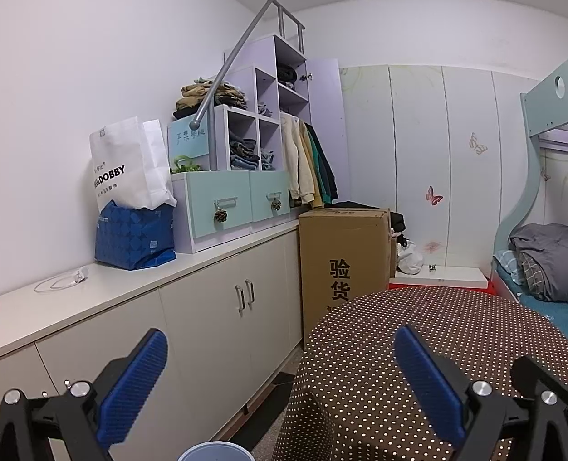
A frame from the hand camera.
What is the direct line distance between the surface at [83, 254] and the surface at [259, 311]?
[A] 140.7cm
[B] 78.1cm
B

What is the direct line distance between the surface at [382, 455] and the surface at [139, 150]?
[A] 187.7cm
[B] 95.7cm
B

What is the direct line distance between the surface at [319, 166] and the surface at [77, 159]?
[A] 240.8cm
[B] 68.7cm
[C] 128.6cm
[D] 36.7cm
C

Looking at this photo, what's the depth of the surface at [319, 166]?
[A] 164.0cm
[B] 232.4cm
A

